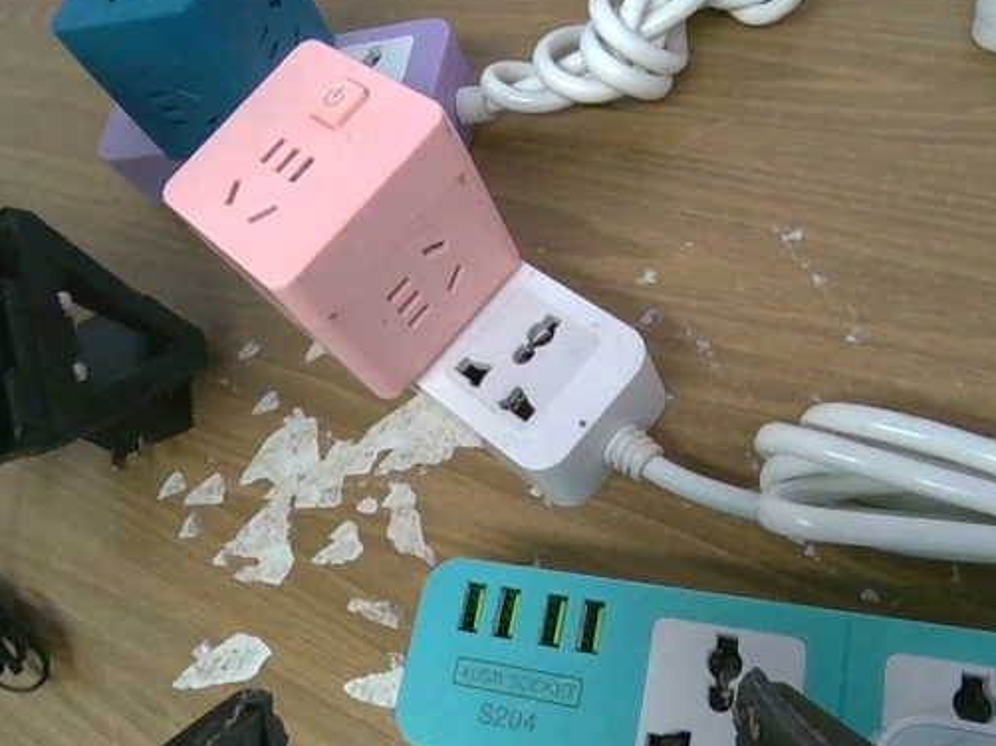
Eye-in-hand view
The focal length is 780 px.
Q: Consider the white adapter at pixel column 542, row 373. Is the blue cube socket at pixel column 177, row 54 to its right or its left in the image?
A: left
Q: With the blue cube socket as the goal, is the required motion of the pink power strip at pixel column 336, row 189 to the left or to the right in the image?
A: left
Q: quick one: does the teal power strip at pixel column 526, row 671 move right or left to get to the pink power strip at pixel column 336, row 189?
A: left
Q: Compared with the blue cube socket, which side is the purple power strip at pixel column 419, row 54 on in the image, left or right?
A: right
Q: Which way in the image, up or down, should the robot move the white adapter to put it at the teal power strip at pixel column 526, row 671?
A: down
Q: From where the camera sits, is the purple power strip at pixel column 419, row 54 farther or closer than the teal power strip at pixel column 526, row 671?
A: farther
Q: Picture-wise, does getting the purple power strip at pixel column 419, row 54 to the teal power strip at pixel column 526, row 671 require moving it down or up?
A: down
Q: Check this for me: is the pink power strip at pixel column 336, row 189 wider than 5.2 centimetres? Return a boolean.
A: true
